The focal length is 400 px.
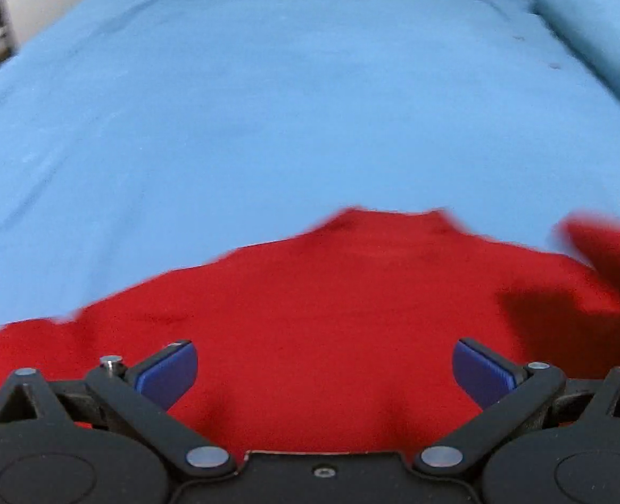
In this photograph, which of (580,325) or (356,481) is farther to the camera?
(580,325)

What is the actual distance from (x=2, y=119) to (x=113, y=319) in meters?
0.363

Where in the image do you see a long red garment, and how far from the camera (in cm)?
(308, 309), 26.1 cm

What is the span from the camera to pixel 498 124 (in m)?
0.431

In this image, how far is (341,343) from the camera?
24.7 cm

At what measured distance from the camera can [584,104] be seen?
503mm

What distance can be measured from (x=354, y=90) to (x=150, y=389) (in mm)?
423

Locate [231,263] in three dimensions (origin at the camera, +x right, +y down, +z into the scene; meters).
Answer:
(-0.056, 0.008, 0.278)

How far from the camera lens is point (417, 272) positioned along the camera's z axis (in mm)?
284

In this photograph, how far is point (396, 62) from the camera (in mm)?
505

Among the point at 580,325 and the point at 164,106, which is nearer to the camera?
the point at 580,325

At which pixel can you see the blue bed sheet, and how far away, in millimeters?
[275, 106], 409 millimeters

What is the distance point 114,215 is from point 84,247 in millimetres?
38

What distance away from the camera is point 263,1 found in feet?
2.087

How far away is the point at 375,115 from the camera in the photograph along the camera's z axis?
0.413 m

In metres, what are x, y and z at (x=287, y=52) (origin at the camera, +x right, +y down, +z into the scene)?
(-0.033, -0.272, 0.495)

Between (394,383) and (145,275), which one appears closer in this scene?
(394,383)

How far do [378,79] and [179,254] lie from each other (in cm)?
34.1

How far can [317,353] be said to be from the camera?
241 mm
